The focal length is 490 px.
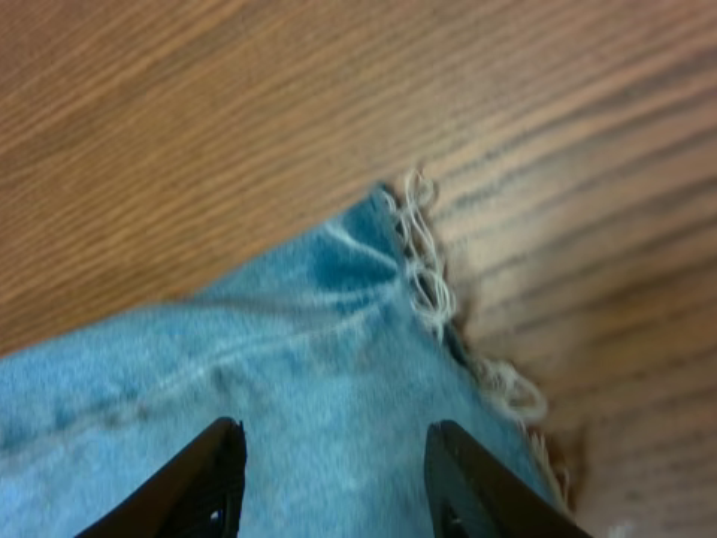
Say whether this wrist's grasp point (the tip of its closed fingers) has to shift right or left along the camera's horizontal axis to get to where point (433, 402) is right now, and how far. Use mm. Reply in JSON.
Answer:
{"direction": "right", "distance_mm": 28}

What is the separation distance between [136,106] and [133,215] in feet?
0.146

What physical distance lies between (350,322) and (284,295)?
2.6 cm

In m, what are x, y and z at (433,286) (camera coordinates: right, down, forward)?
(0.023, 0.005, 0.154)

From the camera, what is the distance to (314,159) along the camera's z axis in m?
0.167

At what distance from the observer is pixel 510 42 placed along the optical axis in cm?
14.5

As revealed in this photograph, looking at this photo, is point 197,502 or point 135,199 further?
point 135,199

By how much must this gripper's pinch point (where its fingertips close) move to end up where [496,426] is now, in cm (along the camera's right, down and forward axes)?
(4.6, 1.2, 5.1)

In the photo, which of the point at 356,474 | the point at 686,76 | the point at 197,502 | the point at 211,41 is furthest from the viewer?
the point at 211,41

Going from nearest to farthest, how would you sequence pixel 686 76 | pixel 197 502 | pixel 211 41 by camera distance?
1. pixel 197 502
2. pixel 686 76
3. pixel 211 41

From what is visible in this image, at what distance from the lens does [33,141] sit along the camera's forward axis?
214 mm

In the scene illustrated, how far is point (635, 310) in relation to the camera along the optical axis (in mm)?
136

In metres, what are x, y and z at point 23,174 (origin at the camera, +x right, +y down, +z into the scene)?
(-0.157, -0.044, 0.217)

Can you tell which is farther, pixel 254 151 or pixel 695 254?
pixel 254 151

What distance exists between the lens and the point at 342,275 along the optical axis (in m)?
0.161

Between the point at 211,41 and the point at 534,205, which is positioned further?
the point at 211,41

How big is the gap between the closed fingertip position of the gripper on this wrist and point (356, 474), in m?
0.072

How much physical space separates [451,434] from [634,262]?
0.083 metres

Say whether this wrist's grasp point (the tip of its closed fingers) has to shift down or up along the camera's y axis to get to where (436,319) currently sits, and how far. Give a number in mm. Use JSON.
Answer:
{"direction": "up", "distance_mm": 19}

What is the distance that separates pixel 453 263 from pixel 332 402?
60 millimetres

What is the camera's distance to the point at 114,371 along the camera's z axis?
0.183 metres

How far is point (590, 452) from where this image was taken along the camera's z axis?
140 mm

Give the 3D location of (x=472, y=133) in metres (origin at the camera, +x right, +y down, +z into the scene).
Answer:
(0.035, -0.041, 0.149)

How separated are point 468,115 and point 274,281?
8.4 centimetres

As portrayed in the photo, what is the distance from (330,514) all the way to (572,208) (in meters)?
0.123

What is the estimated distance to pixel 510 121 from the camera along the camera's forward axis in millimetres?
146

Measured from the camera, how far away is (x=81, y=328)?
20.6 cm
